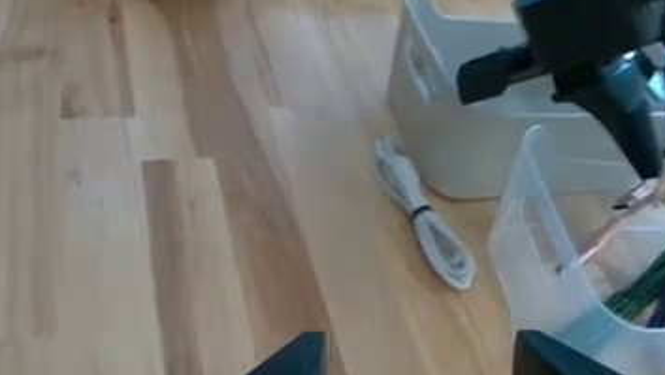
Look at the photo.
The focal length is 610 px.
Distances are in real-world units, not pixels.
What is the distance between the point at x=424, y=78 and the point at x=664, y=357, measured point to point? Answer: 219 millimeters
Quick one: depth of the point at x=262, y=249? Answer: 354 millimeters
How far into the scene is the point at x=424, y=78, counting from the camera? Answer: 402 millimeters
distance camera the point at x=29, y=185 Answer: 356 millimeters
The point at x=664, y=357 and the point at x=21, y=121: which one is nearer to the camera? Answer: the point at x=664, y=357
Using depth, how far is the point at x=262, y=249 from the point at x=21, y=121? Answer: 170 millimeters
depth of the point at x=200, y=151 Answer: 399 millimeters
